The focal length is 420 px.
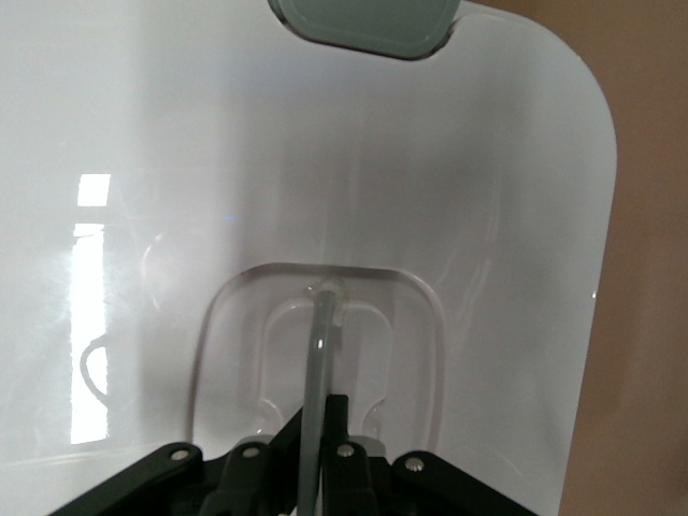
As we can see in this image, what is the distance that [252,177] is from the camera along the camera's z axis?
0.182 meters

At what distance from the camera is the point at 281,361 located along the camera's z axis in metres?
0.196

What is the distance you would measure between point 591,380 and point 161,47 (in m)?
0.409

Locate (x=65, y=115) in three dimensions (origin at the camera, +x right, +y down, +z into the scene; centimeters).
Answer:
(-10.6, -5.5, 15.4)

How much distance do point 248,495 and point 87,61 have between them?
0.160m

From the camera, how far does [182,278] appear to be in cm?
18.0

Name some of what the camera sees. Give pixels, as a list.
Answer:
- clear recessed handle (323, 323)

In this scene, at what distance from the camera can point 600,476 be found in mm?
389

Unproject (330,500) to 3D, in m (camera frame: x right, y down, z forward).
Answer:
(-0.004, 0.052, 0.091)

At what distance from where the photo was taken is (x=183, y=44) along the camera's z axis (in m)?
0.164

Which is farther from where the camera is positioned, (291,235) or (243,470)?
(291,235)

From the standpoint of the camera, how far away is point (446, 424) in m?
0.228

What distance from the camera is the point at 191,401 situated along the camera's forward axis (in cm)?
18.7

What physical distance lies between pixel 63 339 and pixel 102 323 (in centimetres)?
1.5

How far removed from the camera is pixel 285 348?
0.643 feet

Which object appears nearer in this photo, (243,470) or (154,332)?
(243,470)

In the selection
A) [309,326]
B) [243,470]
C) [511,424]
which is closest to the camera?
[243,470]

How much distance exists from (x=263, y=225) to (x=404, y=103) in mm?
87
